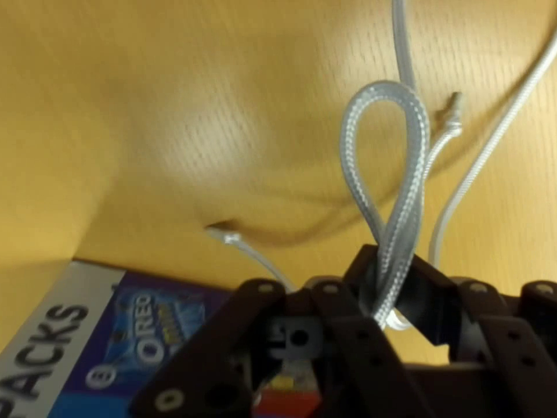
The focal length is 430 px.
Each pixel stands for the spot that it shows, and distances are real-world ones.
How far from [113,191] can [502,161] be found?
273 millimetres

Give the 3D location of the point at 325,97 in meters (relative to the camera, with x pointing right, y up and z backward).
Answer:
(0.031, 0.073, -0.277)

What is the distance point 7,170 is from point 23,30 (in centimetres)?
9.2

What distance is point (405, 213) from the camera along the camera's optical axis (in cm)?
14.2

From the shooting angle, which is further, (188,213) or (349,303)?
(188,213)

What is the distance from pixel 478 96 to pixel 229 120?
16.6 centimetres

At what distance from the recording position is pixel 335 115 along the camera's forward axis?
0.922 ft

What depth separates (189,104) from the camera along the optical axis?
27.9 centimetres

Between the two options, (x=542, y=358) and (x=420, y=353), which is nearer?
(x=542, y=358)

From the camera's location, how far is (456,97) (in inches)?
10.78

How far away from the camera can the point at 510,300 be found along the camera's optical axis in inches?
4.81

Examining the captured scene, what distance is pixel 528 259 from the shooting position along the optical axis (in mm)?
326

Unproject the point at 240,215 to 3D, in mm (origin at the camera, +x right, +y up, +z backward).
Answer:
(-27, -5, -312)

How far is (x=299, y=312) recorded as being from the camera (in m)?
0.114

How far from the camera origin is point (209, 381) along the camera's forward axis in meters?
0.089

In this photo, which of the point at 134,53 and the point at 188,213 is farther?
the point at 188,213

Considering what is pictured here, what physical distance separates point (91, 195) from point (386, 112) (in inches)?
8.26

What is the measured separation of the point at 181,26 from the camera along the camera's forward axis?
0.261 metres

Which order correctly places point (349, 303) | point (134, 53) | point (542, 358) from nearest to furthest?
point (542, 358)
point (349, 303)
point (134, 53)

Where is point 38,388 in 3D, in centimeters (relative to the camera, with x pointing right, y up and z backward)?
(-11.9, -8.9, -21.9)

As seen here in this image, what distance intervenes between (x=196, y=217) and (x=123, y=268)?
7.1 cm

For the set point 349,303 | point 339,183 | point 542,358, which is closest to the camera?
point 542,358

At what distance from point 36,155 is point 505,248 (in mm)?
344
